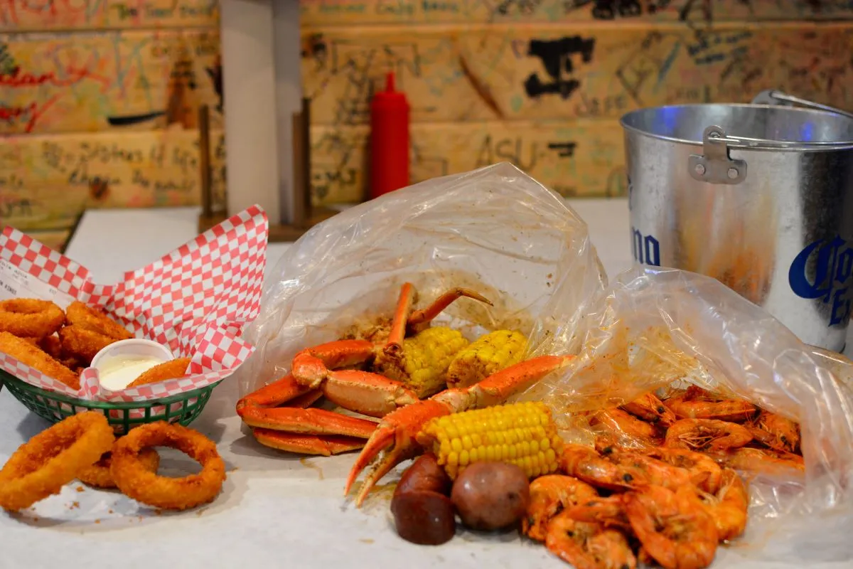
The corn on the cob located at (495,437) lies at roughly 98 cm from the camera.
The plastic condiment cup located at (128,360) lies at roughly 109 cm from the camera.
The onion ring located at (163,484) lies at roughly 97 cm from the camera.
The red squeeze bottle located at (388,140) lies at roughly 162 cm from the camera.
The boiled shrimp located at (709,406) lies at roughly 107 cm from the camera.
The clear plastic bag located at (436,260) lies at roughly 120 cm from the camera.
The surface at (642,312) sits 106 cm from the camera.
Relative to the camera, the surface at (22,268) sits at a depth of 115 cm.
